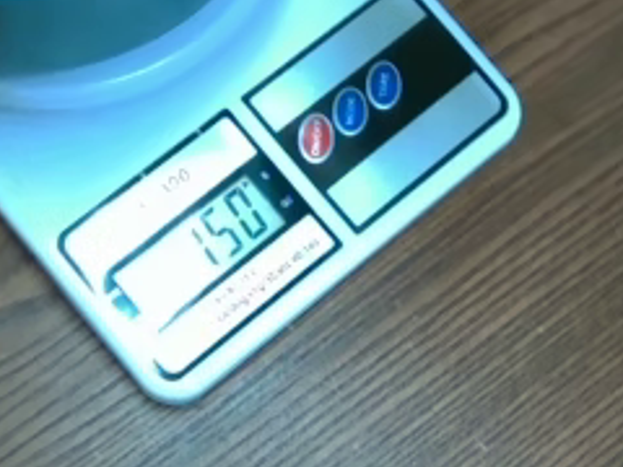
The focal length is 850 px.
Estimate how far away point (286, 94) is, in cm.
26.2
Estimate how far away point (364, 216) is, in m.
0.259
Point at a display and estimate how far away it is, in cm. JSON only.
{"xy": [237, 221], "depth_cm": 25.6}
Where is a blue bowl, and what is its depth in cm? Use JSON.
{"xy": [35, 29], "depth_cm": 19.7}
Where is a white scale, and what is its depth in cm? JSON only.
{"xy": [203, 169], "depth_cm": 25.7}
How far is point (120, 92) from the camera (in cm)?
25.2
